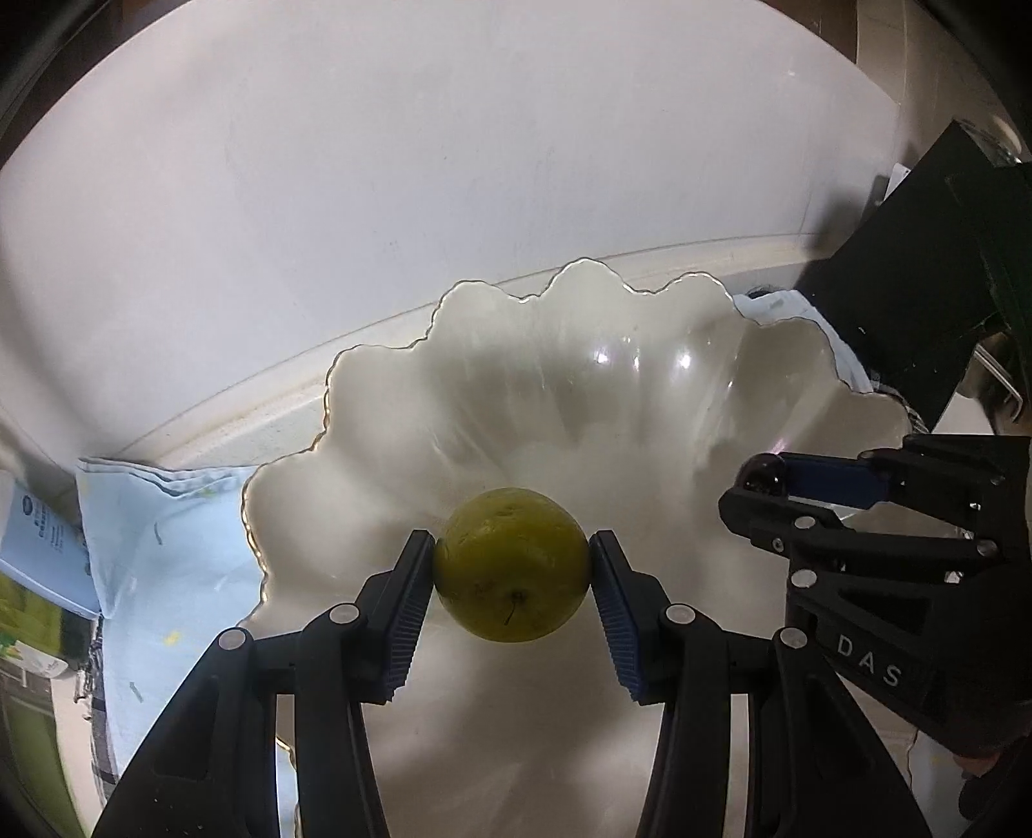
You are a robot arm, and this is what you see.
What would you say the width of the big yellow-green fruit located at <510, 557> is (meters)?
0.044 m.
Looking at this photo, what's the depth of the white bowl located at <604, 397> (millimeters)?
193 mm.
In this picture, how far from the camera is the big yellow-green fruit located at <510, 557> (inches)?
3.9 in.
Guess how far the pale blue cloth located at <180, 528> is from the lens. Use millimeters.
169 mm.
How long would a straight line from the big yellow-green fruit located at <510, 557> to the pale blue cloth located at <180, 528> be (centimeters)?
20.9 cm.
